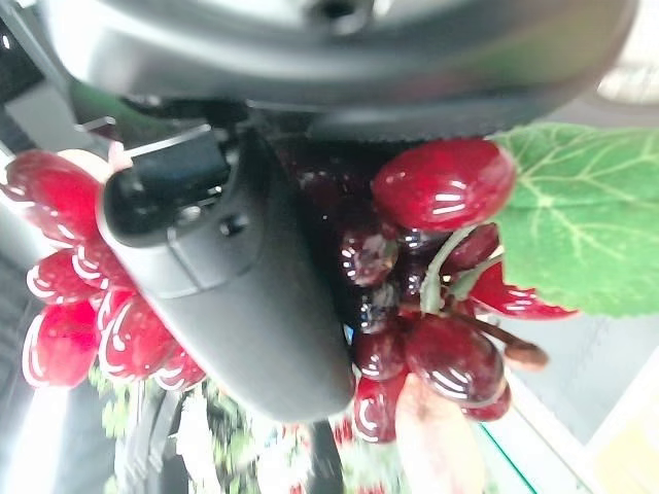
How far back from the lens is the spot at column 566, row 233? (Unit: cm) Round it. about 8 cm
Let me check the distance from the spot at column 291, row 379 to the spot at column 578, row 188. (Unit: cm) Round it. about 8 cm
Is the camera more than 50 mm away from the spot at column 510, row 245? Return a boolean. true
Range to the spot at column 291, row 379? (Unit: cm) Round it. about 8 cm
